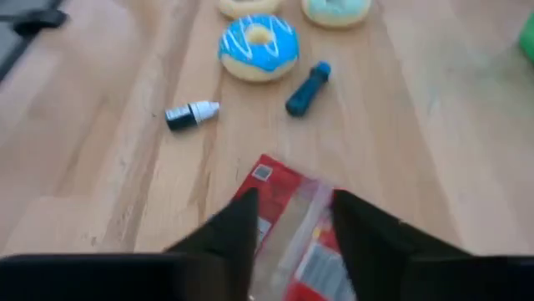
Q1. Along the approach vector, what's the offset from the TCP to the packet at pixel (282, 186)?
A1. Estimated 3.8 inches.

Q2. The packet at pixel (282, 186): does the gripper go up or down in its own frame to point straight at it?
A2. Move the gripper down.

